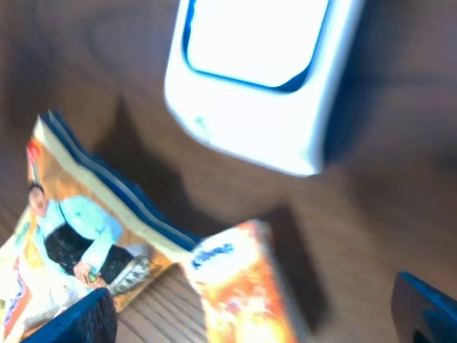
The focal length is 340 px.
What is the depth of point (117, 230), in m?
0.188
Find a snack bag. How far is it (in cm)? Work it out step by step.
Pixel: (253, 315)
Opposite edges: (204, 311), (286, 288)
Apparent span = √((286 - 204)² + (311 - 288)²) = 85 px
Actual span ≈ 4.6 cm
Distance = focal length · actual span / apparent span = 340 · 4.6 / 85 = 18.4 cm
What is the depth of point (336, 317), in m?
0.185
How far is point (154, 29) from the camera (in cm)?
26.7
